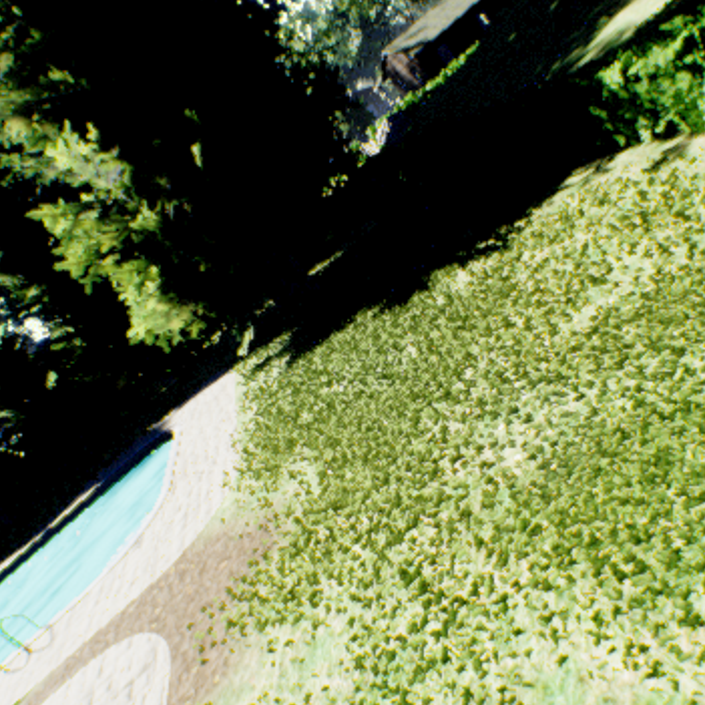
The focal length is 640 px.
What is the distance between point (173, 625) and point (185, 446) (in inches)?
388

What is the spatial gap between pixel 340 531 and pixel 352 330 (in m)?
8.75

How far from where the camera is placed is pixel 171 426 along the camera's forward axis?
23.9 m

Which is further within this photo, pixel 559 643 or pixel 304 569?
pixel 304 569

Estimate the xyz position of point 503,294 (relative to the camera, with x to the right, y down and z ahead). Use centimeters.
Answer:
(280, -104, 1175)

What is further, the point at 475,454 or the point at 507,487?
the point at 475,454

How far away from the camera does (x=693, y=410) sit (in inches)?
243

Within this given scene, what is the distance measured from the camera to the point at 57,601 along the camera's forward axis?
25.2 metres

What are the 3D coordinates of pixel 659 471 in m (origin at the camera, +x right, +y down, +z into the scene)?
(2.89, 1.12, 5.83)

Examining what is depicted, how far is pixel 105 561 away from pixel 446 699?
22393mm

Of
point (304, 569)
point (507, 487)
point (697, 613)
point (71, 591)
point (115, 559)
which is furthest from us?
point (71, 591)

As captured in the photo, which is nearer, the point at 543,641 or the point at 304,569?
the point at 543,641

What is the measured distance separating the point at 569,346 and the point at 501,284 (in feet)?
12.4

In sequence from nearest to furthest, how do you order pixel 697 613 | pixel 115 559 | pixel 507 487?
pixel 697 613 → pixel 507 487 → pixel 115 559

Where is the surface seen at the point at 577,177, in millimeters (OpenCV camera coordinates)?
(5176, -3954, 14612)

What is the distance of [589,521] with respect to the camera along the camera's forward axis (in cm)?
596

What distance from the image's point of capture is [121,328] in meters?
30.7

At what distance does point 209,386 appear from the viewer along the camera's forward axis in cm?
2531

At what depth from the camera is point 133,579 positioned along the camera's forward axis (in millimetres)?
13676

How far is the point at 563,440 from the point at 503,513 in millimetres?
1148

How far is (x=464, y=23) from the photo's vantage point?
205ft

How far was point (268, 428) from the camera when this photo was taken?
1543 centimetres

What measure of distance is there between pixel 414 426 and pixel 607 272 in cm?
382
